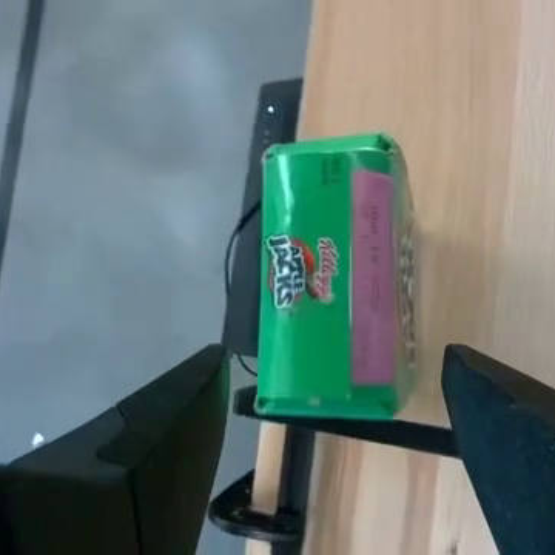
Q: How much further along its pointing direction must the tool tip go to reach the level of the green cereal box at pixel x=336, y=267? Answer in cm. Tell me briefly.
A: Still 2.2 centimetres.
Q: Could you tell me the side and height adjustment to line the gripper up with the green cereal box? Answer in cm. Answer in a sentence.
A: You'd go 0.0 centimetres to the left and 1.6 centimetres up.
